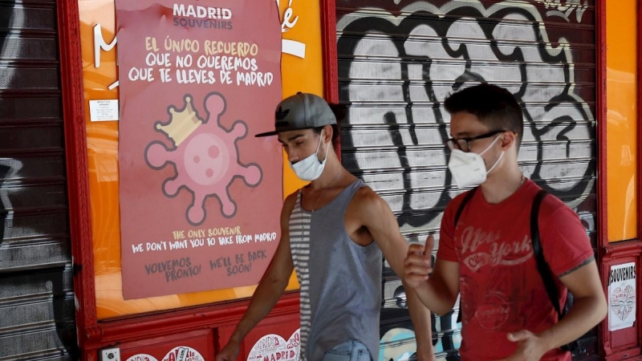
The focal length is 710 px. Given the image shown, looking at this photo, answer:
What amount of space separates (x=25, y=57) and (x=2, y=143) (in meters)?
0.49

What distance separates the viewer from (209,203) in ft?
14.7

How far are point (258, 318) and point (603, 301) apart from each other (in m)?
1.63

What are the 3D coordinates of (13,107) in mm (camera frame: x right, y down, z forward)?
(-1703, -402, 3908)

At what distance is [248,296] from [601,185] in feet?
11.8

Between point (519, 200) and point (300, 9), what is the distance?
2.79 metres

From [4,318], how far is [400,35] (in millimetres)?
3288

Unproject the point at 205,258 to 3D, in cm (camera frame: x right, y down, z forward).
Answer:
(-73, 49, 446)

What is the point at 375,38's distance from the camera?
16.9ft

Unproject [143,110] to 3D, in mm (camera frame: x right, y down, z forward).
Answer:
(-1069, -422, 4246)

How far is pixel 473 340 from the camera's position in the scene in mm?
2504

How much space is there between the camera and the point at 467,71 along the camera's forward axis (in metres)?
5.68

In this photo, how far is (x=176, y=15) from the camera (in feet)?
14.2

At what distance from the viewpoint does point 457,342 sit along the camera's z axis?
18.7 feet

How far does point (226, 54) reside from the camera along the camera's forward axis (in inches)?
178

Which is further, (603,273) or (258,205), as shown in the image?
(603,273)

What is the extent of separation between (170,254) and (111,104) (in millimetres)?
971

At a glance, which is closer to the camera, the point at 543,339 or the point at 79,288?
the point at 543,339

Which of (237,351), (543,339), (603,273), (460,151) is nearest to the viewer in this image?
(543,339)

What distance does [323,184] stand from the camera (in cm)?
310

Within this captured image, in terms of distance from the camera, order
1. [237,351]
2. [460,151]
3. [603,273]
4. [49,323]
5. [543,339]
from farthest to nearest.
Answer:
1. [603,273]
2. [49,323]
3. [237,351]
4. [460,151]
5. [543,339]

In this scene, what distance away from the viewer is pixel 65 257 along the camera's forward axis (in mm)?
4055

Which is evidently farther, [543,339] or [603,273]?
[603,273]
